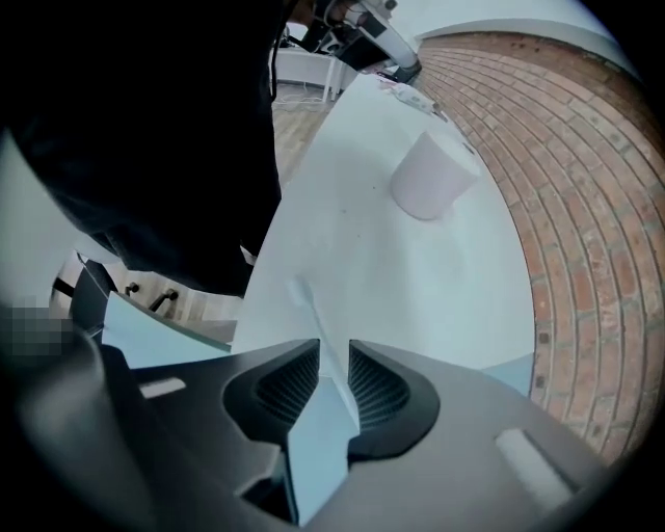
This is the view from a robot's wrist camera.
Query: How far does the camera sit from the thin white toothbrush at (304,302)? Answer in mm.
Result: Roughly 133 millimeters.
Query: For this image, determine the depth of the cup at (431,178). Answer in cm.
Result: Close to 14.1 centimeters.
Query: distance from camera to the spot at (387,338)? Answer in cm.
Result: 13.6 centimeters.
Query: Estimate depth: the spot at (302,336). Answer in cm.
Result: Depth: 12.4 centimeters.
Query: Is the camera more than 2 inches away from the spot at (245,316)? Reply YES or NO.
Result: YES
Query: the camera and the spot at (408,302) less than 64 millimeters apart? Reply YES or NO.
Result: NO
